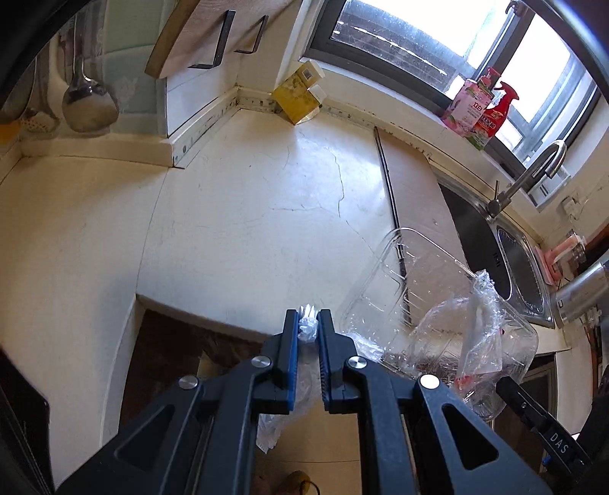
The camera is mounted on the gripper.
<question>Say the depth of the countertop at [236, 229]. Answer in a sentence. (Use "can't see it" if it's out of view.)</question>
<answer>I'd say 10.0 inches.</answer>
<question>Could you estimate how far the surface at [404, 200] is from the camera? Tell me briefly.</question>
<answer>Roughly 14.9 inches from the viewpoint.</answer>
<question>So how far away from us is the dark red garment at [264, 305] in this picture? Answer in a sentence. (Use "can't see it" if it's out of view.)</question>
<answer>can't see it</answer>
